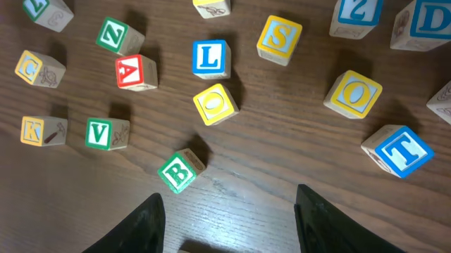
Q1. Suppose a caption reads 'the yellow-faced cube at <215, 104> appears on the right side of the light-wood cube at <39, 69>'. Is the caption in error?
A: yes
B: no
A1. B: no

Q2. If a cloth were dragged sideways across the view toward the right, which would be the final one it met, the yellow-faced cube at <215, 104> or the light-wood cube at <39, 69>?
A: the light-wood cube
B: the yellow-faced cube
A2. B: the yellow-faced cube

